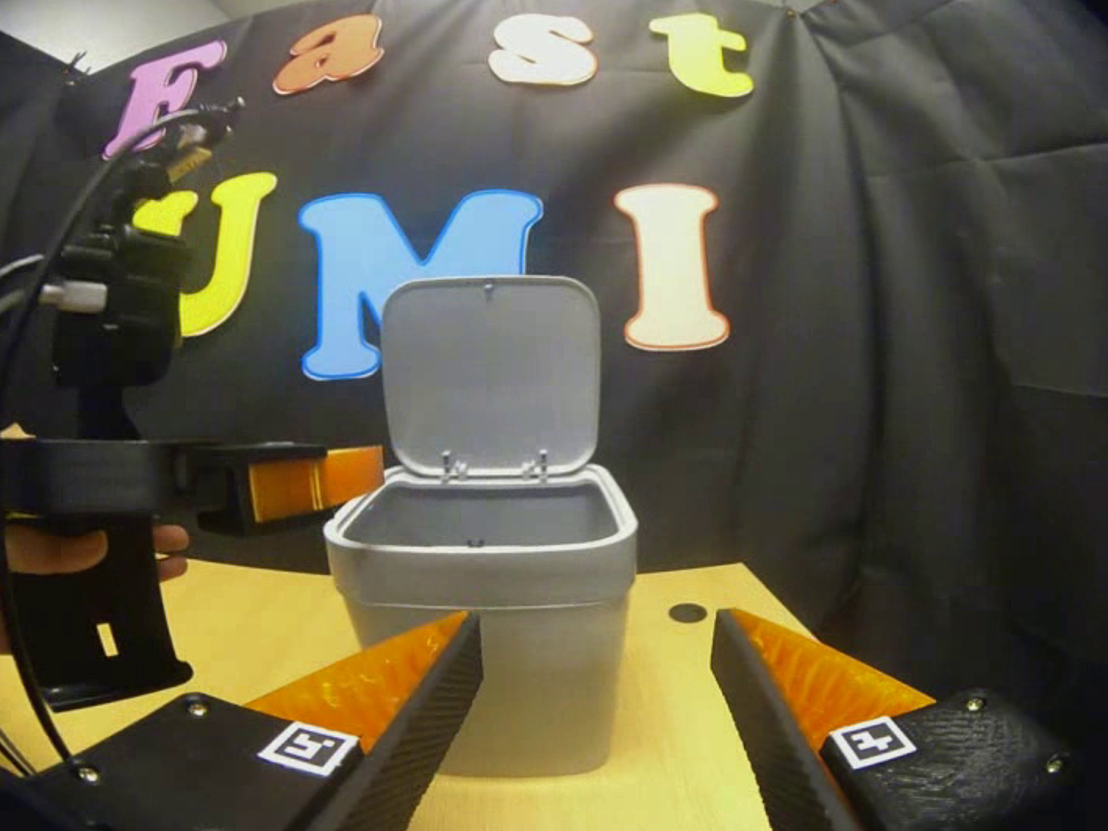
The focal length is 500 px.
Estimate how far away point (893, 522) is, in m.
0.711
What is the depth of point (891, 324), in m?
0.713
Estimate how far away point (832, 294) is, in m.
0.738
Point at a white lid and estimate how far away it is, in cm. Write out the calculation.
Position in the image: (489, 338)
Edges: (383, 376), (599, 376)
Span in the image = 599 - 383 = 216 px
Actual span ≈ 19.5 cm
Distance from the camera = focal length × actual span / span in the image = 500 × 19.5 / 216 = 45.1 cm
